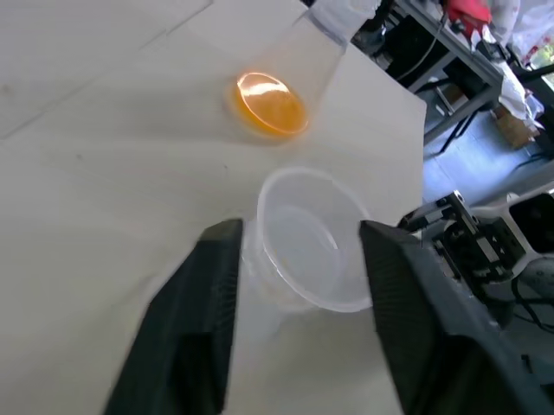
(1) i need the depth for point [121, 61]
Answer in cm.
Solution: 32.0 cm
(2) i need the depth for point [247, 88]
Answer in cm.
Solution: 38.0 cm
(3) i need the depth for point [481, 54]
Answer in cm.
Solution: 102.3 cm
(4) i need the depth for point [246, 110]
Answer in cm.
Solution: 36.7 cm
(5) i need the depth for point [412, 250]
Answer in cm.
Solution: 7.7 cm
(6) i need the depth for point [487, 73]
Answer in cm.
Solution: 104.3 cm
